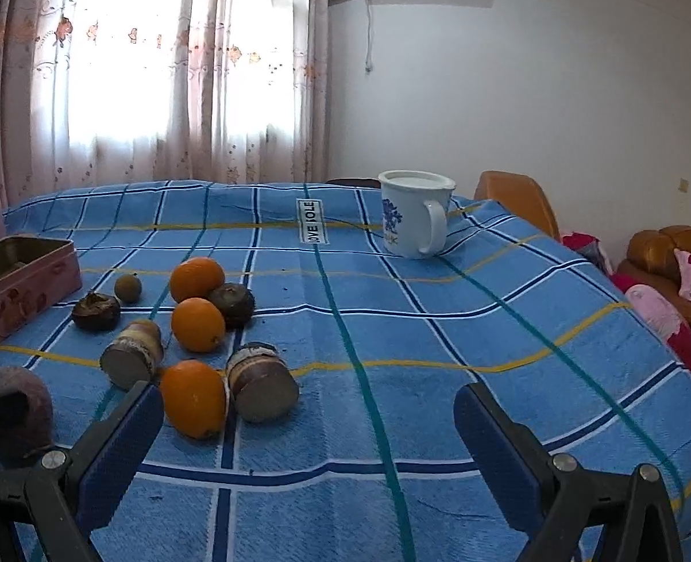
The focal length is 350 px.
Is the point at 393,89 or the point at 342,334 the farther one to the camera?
the point at 393,89

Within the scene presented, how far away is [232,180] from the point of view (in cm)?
177.1

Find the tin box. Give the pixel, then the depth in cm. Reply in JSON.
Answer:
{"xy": [4, 283], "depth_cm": 18.5}

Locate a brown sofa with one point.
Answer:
(653, 252)

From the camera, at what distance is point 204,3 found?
118.4 centimetres

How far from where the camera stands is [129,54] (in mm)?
1000

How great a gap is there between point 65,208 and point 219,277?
437mm

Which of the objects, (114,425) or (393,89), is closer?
(114,425)

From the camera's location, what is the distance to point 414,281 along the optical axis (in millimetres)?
361

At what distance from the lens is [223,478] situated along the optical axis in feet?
0.44

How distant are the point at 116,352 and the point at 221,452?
82 mm

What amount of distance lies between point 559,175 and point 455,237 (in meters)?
2.17

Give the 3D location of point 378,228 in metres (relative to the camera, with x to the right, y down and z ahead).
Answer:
(0.047, -0.075, 0.500)

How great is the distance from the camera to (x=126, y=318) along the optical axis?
24.6 cm

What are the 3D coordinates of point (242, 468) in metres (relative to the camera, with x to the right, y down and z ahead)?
(-0.045, 0.086, 0.140)

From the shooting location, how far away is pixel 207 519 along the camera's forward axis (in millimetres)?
112

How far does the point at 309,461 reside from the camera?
0.481 feet

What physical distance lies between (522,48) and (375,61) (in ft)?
3.61

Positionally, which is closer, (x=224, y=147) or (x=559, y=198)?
(x=224, y=147)
